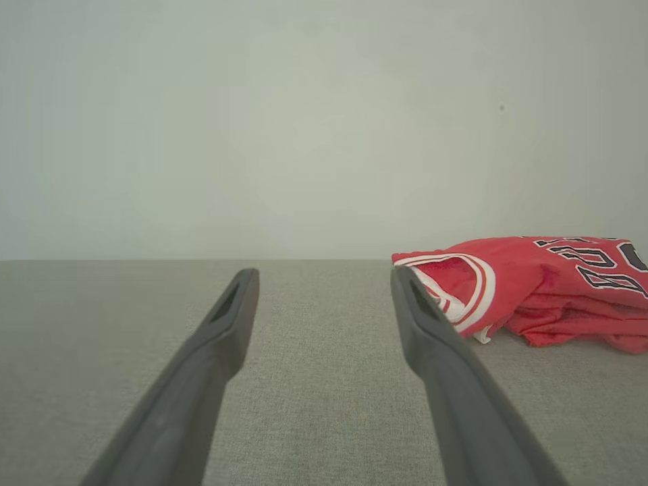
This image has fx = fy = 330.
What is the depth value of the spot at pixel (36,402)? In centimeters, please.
The depth is 24.5 cm.
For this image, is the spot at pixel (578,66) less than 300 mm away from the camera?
No.
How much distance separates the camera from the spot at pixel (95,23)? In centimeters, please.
It's about 57.2 cm away.
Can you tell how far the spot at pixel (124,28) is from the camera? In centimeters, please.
Its depth is about 57.1 cm.
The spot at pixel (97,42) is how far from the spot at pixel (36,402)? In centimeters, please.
~59.1 cm
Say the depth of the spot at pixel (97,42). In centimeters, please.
I'd say 58.0 cm.
